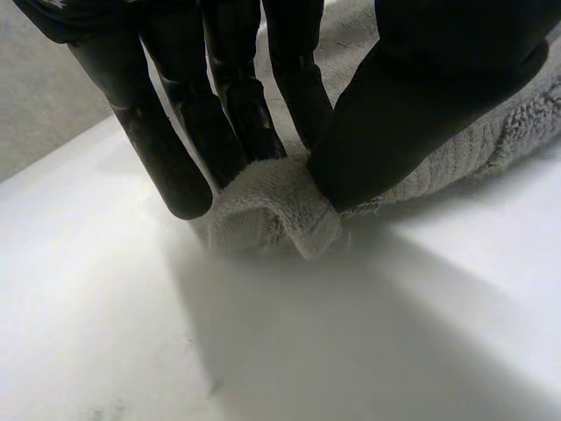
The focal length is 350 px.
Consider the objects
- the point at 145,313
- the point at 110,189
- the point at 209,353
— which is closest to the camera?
the point at 209,353

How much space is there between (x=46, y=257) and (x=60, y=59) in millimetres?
426

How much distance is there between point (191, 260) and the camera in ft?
0.57

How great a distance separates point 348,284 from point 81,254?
18.9 cm

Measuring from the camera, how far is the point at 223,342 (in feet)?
0.42

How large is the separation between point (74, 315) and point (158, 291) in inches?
2.09

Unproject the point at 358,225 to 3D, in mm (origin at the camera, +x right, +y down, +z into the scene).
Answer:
(33, 5, 145)

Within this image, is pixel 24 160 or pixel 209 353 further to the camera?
pixel 24 160

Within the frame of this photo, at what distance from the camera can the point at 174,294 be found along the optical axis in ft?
0.52

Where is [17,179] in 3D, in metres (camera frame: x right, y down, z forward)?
(-0.398, -0.051, 0.513)

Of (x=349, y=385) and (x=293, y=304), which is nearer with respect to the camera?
(x=349, y=385)

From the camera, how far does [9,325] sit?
0.20 meters

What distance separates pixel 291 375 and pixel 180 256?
3.75 inches

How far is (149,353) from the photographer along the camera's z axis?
0.14m

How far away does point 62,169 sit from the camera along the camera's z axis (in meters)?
0.43

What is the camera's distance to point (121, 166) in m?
0.34

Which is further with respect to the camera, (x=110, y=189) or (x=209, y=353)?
(x=110, y=189)

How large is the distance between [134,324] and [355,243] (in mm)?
105

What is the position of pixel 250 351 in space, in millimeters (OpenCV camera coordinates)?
(-11, 49, 121)

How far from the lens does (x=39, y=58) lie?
518 millimetres

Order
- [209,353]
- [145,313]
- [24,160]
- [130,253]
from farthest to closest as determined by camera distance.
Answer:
[24,160], [130,253], [145,313], [209,353]

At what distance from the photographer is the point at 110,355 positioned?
0.14m

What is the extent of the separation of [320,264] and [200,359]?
58 mm
